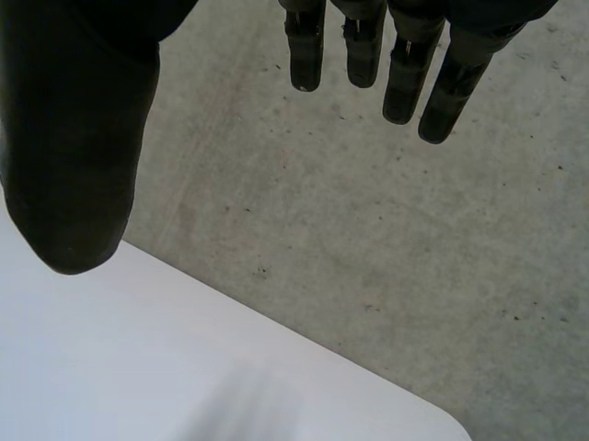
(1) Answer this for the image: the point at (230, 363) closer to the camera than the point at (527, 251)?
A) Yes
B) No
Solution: A
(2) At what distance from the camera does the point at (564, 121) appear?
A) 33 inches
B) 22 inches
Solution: B
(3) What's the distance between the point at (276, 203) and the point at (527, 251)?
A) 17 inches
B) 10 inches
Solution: A
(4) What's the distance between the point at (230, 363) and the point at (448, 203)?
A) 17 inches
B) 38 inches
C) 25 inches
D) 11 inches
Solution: A
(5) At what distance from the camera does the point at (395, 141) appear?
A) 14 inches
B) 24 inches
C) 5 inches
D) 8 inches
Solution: B
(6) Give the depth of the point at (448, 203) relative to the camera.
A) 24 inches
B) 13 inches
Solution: A
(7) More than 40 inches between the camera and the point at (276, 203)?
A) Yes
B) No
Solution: B
